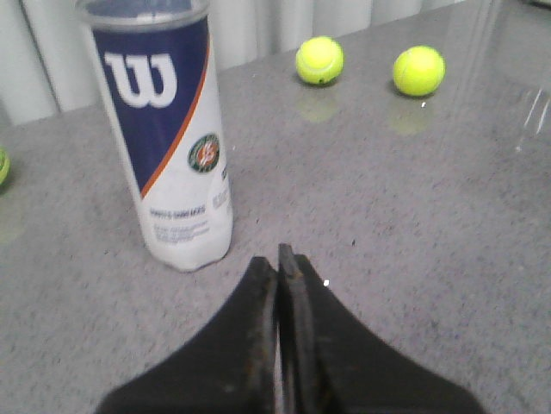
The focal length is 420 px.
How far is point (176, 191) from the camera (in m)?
0.278
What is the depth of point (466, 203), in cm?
40.6
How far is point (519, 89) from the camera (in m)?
0.585
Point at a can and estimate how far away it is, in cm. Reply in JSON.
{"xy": [150, 47], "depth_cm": 21.4}
